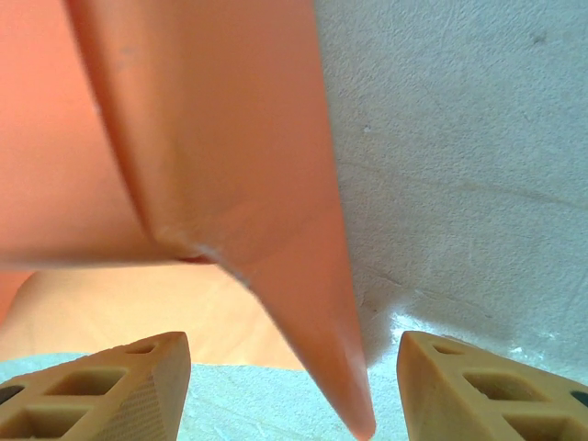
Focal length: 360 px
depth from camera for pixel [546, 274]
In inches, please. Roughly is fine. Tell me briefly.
Close to 4 inches.

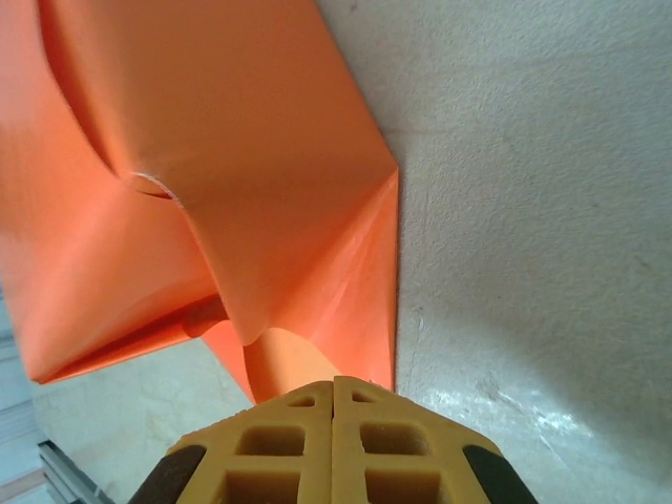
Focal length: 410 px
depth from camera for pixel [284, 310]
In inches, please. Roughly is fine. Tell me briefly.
Close to 5 inches.

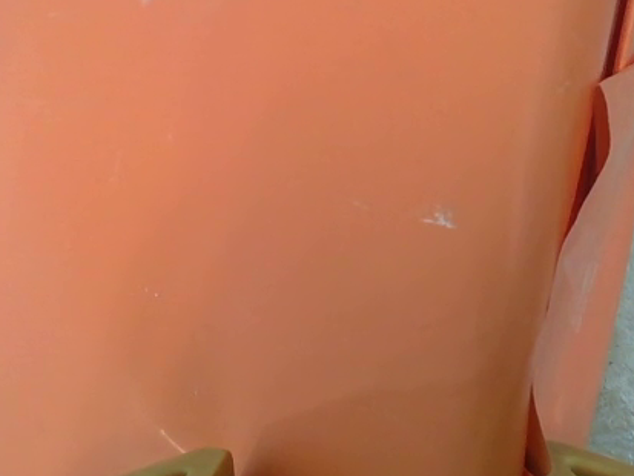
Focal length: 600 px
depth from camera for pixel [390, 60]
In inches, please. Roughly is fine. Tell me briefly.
Close to 3 inches.

